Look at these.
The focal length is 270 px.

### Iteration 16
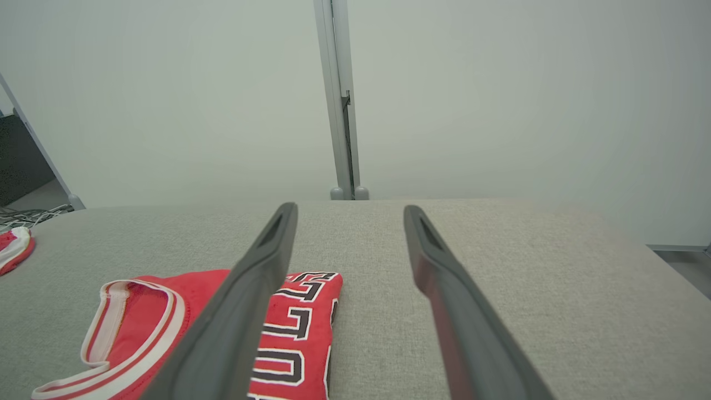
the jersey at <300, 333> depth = 21.1 centimetres.

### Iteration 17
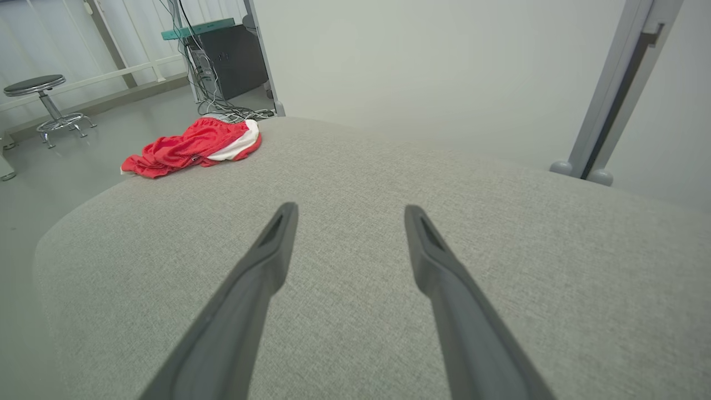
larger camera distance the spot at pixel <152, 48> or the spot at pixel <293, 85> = The spot at pixel <152, 48>.
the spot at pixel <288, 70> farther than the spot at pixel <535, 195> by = 67.1 centimetres.
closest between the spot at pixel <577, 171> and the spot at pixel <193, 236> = The spot at pixel <193, 236>.
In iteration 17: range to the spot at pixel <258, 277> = 7.3 centimetres.
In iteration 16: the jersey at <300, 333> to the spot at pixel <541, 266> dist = 26.8 centimetres.
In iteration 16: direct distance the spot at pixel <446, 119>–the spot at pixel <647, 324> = 50.4 centimetres.
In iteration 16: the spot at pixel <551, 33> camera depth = 51.9 centimetres.
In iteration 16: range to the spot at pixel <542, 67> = 55.1 centimetres.
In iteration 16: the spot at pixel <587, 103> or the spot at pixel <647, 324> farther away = The spot at pixel <587, 103>.
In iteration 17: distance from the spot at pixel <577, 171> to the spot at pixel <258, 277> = 68.5 centimetres.
